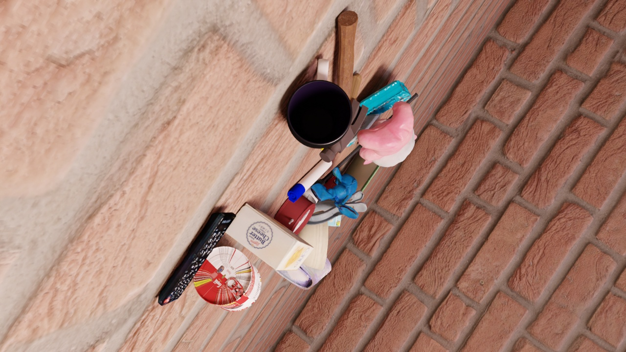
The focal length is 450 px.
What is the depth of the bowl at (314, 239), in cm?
113.2
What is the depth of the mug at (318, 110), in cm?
60.9
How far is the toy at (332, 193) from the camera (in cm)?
98.5
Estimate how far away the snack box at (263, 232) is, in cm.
77.2
